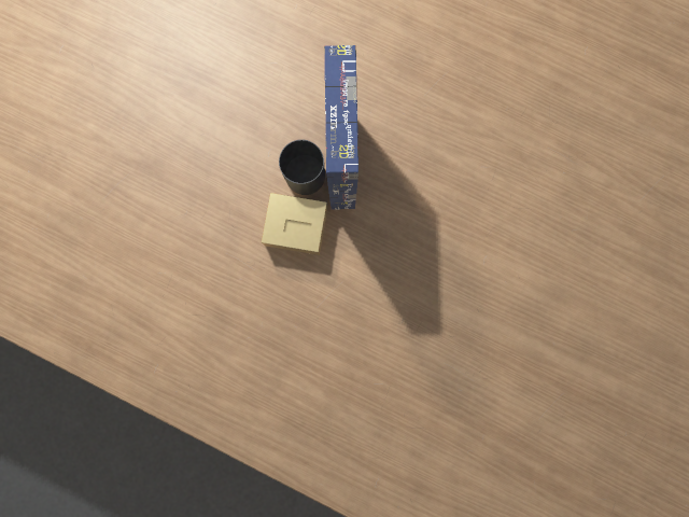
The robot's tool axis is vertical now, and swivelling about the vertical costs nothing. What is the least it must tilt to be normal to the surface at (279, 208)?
0°
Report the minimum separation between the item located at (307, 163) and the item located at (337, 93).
7mm
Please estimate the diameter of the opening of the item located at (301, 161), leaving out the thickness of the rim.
60mm
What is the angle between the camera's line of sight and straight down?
5°
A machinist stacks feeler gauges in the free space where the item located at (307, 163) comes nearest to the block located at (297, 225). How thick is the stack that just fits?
12mm
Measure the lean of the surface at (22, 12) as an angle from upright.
90°
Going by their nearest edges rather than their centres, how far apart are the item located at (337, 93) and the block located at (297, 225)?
5mm
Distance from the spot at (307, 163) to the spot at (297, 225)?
104mm
